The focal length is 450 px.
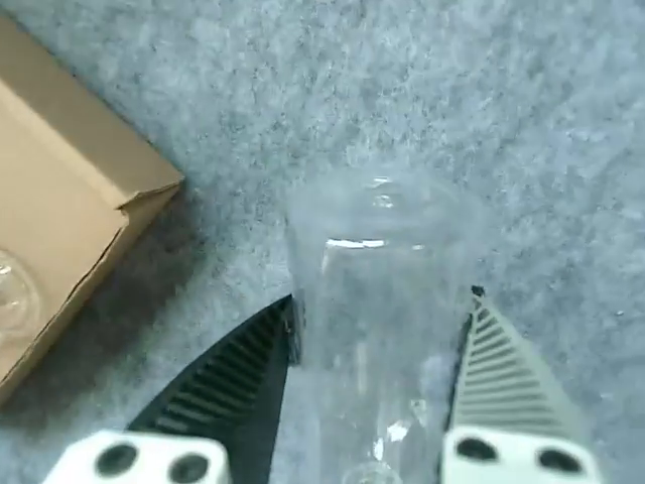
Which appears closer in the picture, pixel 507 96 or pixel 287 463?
pixel 507 96

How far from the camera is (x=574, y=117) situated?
13.8 centimetres

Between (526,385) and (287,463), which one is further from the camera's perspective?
(287,463)

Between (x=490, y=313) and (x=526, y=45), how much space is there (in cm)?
7.9

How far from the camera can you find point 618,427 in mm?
169

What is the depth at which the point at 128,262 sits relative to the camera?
0.548 ft

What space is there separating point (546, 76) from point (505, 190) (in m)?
0.035

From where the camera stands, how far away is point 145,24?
0.142m

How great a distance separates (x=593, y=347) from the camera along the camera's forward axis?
16.0cm

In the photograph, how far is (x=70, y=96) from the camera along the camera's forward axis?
5.24 inches

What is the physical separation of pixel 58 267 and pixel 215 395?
0.108m

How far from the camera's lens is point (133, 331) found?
0.176 meters

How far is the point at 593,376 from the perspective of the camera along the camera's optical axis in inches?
6.44

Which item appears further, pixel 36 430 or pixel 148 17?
pixel 36 430

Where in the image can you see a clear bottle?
[378, 232]

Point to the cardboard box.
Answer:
(71, 202)

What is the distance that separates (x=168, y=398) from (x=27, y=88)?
88 millimetres

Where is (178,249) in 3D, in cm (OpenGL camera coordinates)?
(-5.1, -0.3, -16.3)

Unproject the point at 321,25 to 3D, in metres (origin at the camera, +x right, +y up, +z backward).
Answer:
(0.000, 0.065, -0.137)
